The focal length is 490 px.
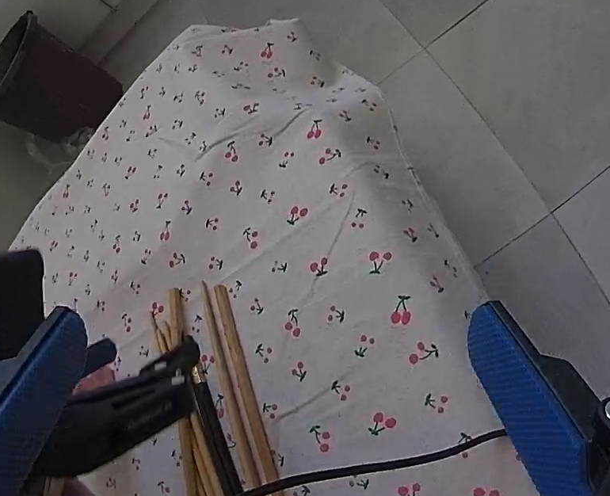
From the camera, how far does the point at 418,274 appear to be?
28.7cm

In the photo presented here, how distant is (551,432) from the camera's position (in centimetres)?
8.1

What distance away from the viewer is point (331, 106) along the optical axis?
1.228 feet

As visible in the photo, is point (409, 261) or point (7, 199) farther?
point (7, 199)

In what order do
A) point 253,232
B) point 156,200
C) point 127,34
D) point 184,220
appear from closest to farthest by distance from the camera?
point 253,232 → point 184,220 → point 156,200 → point 127,34

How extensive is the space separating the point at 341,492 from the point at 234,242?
199 millimetres

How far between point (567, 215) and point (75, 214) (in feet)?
1.795

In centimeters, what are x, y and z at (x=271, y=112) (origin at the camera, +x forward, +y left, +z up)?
(38.3, 2.7, 10.9)

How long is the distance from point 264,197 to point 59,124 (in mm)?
826

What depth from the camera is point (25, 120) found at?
926mm

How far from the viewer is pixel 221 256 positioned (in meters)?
0.374

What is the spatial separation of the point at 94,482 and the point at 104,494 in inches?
0.75

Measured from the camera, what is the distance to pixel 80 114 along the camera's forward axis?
98.2 centimetres

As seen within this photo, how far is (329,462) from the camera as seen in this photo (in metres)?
0.280

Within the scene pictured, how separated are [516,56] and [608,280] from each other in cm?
30.3

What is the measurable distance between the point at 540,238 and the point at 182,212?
1.219ft

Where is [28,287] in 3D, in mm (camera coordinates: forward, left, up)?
(190, 120, -21)

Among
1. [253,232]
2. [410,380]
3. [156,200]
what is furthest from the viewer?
[156,200]

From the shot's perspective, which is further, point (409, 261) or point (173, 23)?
point (173, 23)

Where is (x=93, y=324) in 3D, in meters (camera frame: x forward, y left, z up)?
(0.444, 0.204, -0.080)

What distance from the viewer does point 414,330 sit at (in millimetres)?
274

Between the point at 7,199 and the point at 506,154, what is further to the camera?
the point at 7,199

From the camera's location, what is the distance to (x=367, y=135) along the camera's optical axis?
36.2 centimetres
